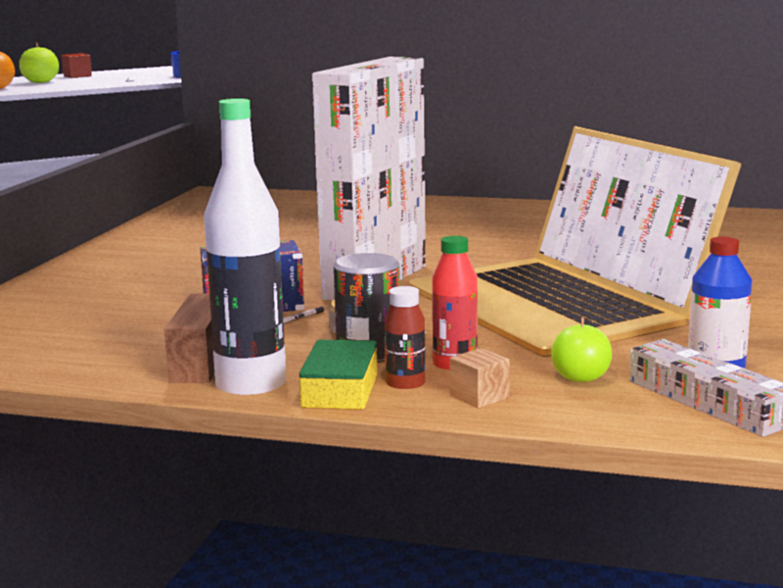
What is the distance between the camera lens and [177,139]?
2142 millimetres

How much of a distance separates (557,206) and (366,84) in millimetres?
347

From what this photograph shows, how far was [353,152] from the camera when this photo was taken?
145.9 centimetres

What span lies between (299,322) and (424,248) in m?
0.289

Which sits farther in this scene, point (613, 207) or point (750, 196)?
point (750, 196)

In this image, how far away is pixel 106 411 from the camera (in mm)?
1229

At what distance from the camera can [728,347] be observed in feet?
4.092

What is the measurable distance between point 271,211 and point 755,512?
1318mm

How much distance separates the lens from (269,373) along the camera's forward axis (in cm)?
123.0

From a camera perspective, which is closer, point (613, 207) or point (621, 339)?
point (621, 339)

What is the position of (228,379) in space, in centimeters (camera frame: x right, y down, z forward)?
(-17.1, 9.0, 122.8)

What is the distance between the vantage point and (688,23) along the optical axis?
1918 millimetres

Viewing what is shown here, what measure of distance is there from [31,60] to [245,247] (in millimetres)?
1311

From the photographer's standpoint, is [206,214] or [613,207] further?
[613,207]

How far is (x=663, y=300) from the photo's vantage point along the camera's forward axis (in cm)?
143.8

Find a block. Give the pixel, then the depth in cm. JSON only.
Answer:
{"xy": [190, 342], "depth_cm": 124.7}

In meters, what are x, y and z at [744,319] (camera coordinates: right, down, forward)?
(0.376, 0.028, 1.245)

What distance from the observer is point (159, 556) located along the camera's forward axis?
2.172m
